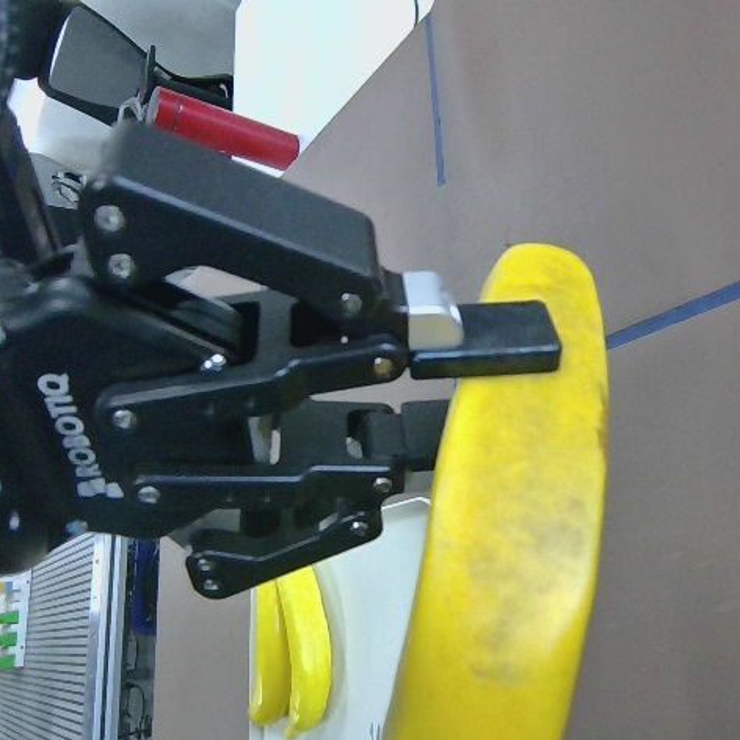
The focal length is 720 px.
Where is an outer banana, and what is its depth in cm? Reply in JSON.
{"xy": [308, 627], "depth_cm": 70.1}
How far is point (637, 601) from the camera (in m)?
0.434
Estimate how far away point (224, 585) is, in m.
0.205
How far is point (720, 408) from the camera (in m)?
0.406
